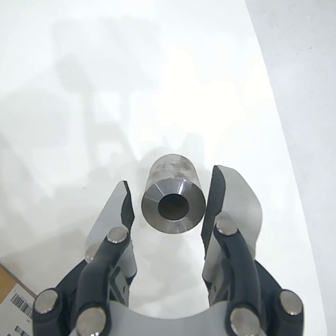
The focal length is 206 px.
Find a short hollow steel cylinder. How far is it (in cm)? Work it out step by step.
Position in the image: (173, 204)
Edges: (144, 193), (203, 193)
Apparent size = 203 − 144 = 59 px
True size ≈ 3.0 cm
Distance from the camera = focal length × true size ÷ apparent size = 206 × 3.0 ÷ 59 = 10.5 cm
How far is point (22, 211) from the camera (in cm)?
18.1
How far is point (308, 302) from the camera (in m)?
0.230
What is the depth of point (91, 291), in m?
0.064
